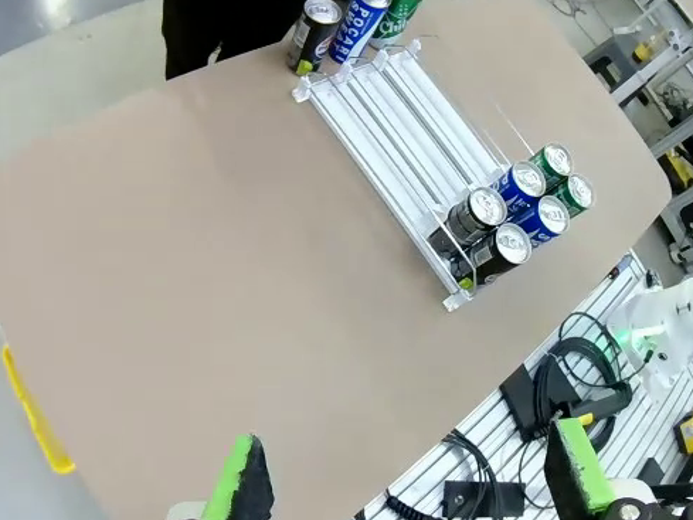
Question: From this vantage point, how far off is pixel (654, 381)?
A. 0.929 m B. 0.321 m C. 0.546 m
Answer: A. 0.929 m

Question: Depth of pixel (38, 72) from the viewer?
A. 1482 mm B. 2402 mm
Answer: A. 1482 mm

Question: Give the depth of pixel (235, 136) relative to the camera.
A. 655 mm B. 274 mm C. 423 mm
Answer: A. 655 mm

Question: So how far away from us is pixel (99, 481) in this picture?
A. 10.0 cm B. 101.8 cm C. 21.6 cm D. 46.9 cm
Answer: D. 46.9 cm

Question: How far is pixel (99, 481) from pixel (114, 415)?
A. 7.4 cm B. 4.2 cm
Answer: A. 7.4 cm

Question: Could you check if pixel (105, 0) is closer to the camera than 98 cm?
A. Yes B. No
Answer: B. No

